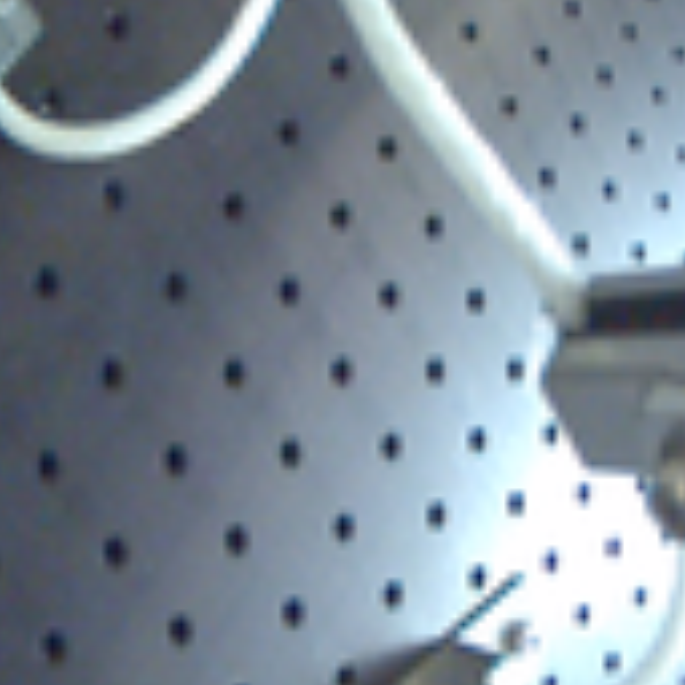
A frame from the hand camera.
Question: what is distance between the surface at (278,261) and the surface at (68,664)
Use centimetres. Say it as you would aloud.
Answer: Ten centimetres

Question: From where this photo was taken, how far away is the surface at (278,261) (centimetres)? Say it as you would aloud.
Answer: Twenty-four centimetres

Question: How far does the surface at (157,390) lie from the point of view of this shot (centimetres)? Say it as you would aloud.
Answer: Twenty-two centimetres

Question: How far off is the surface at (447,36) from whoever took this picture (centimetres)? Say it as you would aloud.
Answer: Twenty-seven centimetres

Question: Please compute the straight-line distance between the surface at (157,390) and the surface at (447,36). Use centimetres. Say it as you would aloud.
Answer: Thirteen centimetres

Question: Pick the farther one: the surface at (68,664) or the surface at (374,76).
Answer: The surface at (374,76)

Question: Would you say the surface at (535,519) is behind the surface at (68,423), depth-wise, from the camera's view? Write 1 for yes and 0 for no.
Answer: 1

